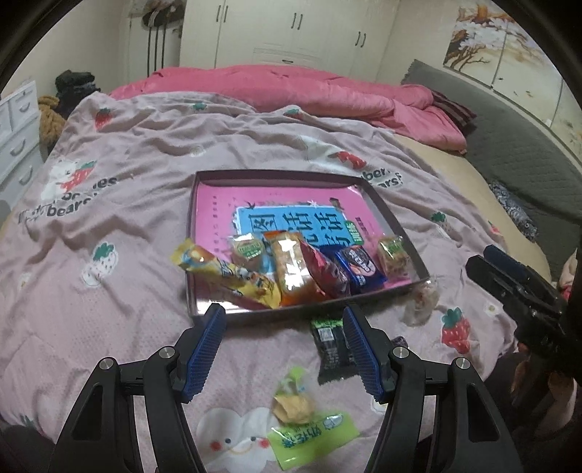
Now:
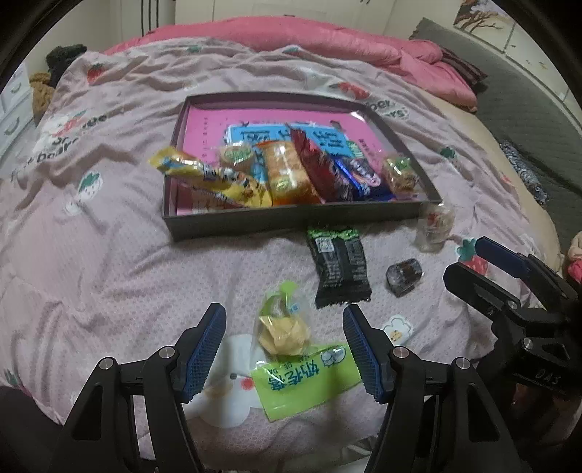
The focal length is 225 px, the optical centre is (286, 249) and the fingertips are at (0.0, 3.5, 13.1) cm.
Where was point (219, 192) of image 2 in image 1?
[235, 289]
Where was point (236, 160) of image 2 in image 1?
[249, 256]
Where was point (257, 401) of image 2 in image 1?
[272, 456]
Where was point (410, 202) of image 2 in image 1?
[401, 285]
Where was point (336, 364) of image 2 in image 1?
[335, 427]
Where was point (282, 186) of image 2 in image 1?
[290, 285]
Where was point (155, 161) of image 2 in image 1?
[177, 258]
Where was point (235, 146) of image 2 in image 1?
[247, 239]
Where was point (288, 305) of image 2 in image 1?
[297, 387]
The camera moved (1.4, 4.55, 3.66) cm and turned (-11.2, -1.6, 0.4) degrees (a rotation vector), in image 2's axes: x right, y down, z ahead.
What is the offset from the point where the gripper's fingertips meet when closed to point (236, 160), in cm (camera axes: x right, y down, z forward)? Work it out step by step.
Same point in image 1: (249, 256)
Lens distortion: too large to triangulate
Depth by eye ≈ 19.8 cm
Right of the camera ≈ -4.7 cm
Down from the camera ≈ -8.4 cm
Offset = (right, down, depth) − fingertips = (-4.7, -8.4, 19.8) − (0.0, 3.5, 13.1) = (-4.7, -11.9, 6.7) cm
Would closing now pinch that exact spot? no
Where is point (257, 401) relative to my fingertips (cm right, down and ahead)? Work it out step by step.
Same point in image 1: (272, 456)
Lens distortion: large, but it mostly cancels out here
Corrected for the turn = (272, 456) rotated by (11.2, 1.6, -0.4) degrees = (281, 386)
Disparity in x = 281 − 257 = 24 px
Pixels from centre = 281 − 286 = -5 px
Depth = (focal length × move right − pixels from centre × move ahead) / disparity = (225 × 1.4 − (-5) × 3.66) / 24 = (315 − (-18.3)) / 24 = 333.3 / 24 = 13.9 cm
Right of the camera ≈ -2.2 cm
Down from the camera ≈ 11.4 cm
Offset = (right, down, depth) − fingertips = (-2.2, 11.4, 13.9) − (0.0, 3.5, 13.1) = (-2.2, 7.9, 0.8) cm
Would closing now pinch that exact spot? no
